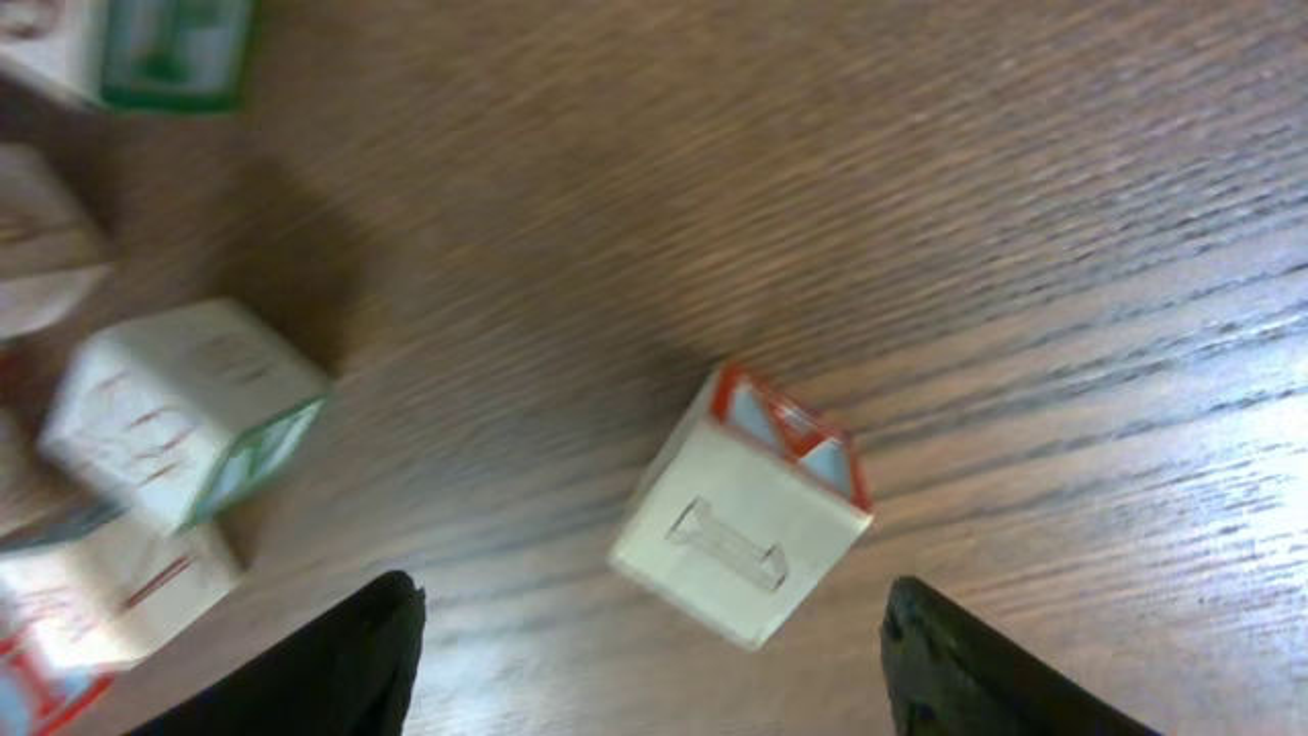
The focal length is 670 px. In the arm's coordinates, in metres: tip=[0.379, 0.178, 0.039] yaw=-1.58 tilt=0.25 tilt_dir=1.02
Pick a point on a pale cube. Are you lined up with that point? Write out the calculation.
Pale cube: pixel (193, 397)
Going straight down, the gripper lands at: (672, 536)
Offset right in the image ≈ -0.099 m
Offset up in the image ≈ 0.016 m
Image right, in the arm's axes = (cos(yaw), sin(yaw)) = (cos(-1.58), sin(-1.58)) = (-0.009, -1.000)
Image up, in the arm's axes = (-sin(yaw), cos(yaw)) = (1.000, -0.009)
Move = offset right × image right + offset up × image up = -0.099 × (-0.009, -1.000) + 0.016 × (1.000, -0.009) = (0.017, 0.099) m
New position = tip + move = (0.379, 0.178) + (0.017, 0.099) = (0.396, 0.277) m
Distance to move = √(0.017² + 0.099²) = 0.100 m
Lined up (within 0.02 m)? 0.100 ≥ 0.02, so no
